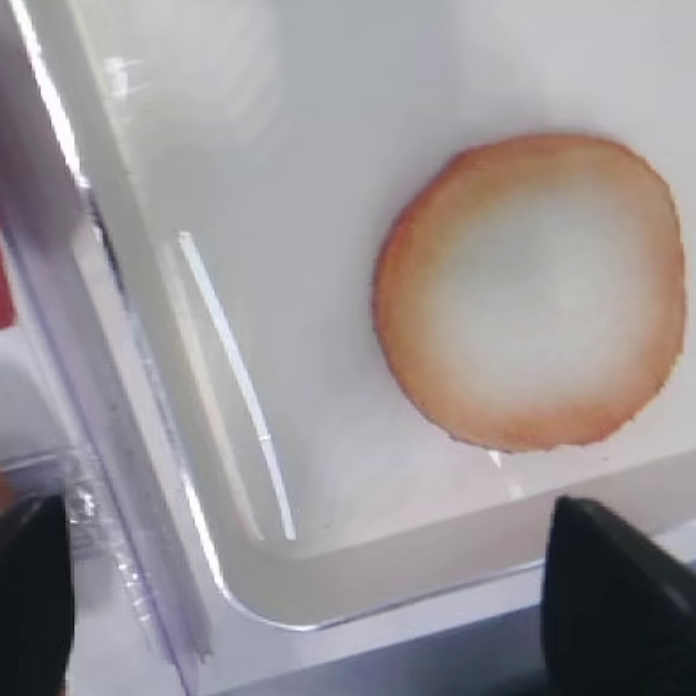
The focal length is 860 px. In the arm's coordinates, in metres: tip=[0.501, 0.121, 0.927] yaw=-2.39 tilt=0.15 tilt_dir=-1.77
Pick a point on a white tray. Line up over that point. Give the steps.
White tray: pixel (287, 91)
Going straight down, the gripper lands at: (244, 287)
Error right in the picture ≈ 0.014 m
Error up in the picture ≈ 0.057 m
Picture right, in the arm's axes = (cos(yaw), sin(yaw)) = (cos(-2.39), sin(-2.39)) = (-0.731, -0.683)
Picture up, in the arm's axes = (-sin(yaw), cos(yaw)) = (0.683, -0.731)
Move = error right * picture right + error up * picture up = 0.014 * (-0.731, -0.683) + 0.057 * (0.683, -0.731) = (0.029, -0.051) m
Goal = tip + move = (0.501, 0.121) + (0.029, -0.051) = (0.530, 0.070) m
Distance to move = sqrt(0.029^2 + (-0.051)^2) = 0.059 m
Lined up to begin with (within 0.02 m)? 0.059 >= 0.02, so no
